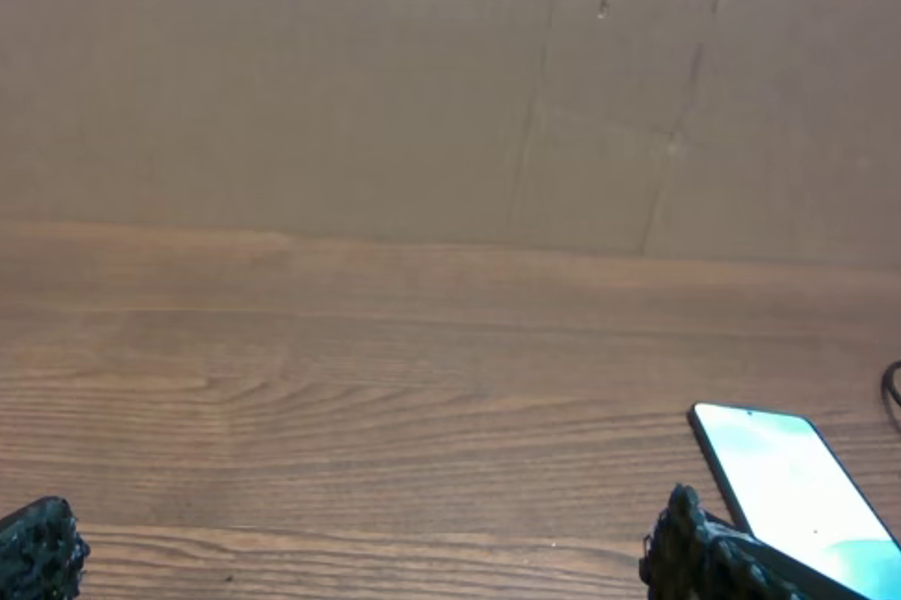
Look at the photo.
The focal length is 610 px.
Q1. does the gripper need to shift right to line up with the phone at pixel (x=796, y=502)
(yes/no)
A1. Yes.

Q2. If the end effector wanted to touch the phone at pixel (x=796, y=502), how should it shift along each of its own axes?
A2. Right 231 mm, down 162 mm, forward 179 mm.

